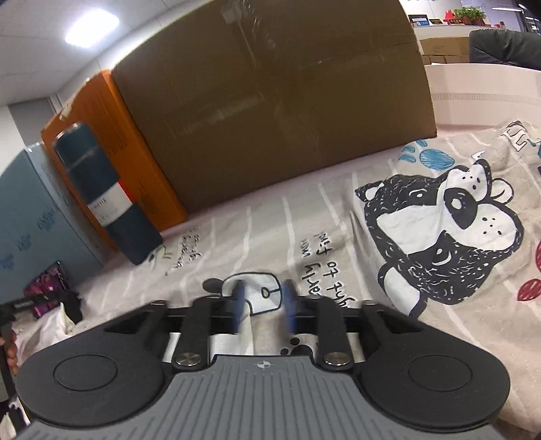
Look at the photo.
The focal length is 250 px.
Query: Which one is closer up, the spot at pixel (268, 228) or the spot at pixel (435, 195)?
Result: spot at pixel (435, 195)
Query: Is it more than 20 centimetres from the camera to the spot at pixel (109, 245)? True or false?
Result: True
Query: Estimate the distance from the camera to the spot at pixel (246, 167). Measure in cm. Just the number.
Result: 35.0
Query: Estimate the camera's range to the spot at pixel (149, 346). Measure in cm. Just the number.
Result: 6.3
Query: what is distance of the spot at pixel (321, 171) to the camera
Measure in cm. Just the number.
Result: 33.7
